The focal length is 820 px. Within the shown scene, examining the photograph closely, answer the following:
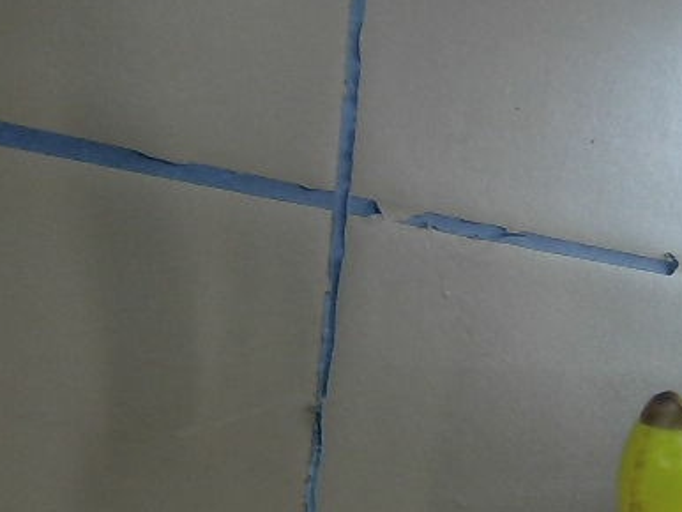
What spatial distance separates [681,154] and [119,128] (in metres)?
0.431

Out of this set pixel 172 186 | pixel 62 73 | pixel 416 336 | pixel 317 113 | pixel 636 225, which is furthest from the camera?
pixel 636 225

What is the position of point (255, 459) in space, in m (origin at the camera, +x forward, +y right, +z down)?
(0.401, -0.042, 0.101)

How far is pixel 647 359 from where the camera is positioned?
586 millimetres

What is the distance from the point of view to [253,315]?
0.403 meters

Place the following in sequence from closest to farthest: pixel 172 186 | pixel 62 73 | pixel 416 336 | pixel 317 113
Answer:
pixel 62 73 → pixel 172 186 → pixel 317 113 → pixel 416 336

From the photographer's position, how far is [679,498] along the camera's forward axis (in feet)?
0.836

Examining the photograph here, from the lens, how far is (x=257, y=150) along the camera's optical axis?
0.408m

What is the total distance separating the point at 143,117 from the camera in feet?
1.233

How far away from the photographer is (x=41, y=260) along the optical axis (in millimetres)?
347

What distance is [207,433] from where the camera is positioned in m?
0.386

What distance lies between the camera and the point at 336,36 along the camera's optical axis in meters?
0.438

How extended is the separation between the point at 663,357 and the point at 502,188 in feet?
0.667

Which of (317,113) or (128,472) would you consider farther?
(317,113)

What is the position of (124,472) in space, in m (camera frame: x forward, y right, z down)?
(0.363, -0.096, 0.096)

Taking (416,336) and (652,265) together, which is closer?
(416,336)

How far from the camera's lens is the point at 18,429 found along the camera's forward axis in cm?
33.9

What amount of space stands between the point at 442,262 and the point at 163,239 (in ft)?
0.559

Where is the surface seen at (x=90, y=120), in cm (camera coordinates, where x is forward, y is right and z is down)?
(36.2, -10.7, -5.8)

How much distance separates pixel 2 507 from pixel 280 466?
131 mm

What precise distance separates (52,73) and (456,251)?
24.0 cm

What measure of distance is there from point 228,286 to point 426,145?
0.149 metres
